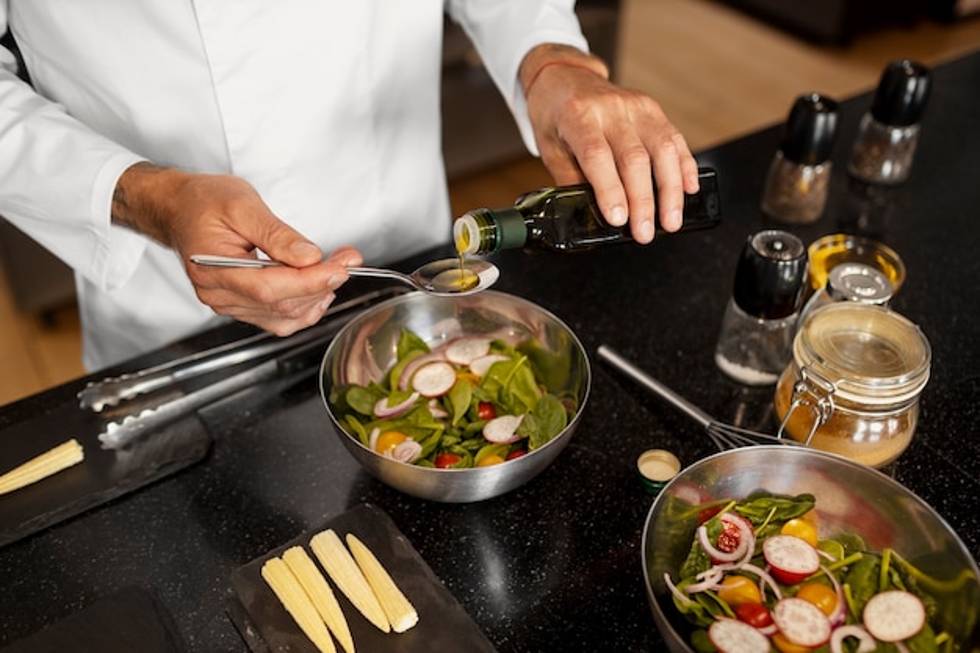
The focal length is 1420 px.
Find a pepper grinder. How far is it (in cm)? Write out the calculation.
Location: (763, 309)
Opposite edges: (745, 384), (780, 230)
Size in the image = √((780 - 745)² + (384 - 230)²) = 158 px
Physical size ≈ 11.3 cm
Distance = focal length × physical size / size in the image = 1420 × 11.3 / 158 = 101.6 cm
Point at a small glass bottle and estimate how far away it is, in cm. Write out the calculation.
Location: (569, 221)
Opposite edges: (453, 234), (719, 202)
Size in the image = √((719 - 453)² + (234 - 202)²) = 268 px
Physical size ≈ 18.2 cm
Distance = focal length × physical size / size in the image = 1420 × 18.2 / 268 = 96.4 cm
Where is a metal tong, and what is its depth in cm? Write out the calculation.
Location: (210, 364)
Opposite edges: (82, 407), (404, 292)
Size in the image = √((404 - 82)² + (407 - 292)²) = 342 px
Physical size ≈ 24.8 cm
Distance = focal length × physical size / size in the image = 1420 × 24.8 / 342 = 103.0 cm
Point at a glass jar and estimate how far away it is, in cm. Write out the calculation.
Location: (855, 382)
Opposite edges: (830, 451), (880, 307)
Size in the image = √((880 - 830)² + (451 - 307)²) = 152 px
Physical size ≈ 10.2 cm
Distance = focal length × physical size / size in the image = 1420 × 10.2 / 152 = 95.3 cm
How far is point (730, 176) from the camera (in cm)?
129.4
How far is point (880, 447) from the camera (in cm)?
96.0
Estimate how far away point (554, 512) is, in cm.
95.9
